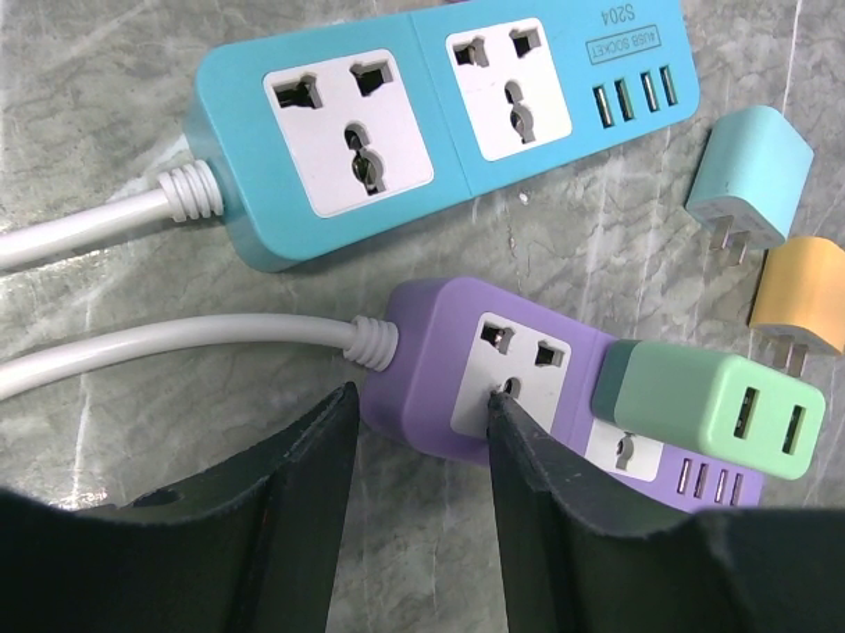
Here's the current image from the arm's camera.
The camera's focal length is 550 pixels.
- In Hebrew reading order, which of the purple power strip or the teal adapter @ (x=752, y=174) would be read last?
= the purple power strip
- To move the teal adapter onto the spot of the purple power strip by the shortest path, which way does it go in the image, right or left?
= left
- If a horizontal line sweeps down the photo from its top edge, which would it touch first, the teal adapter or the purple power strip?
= the teal adapter
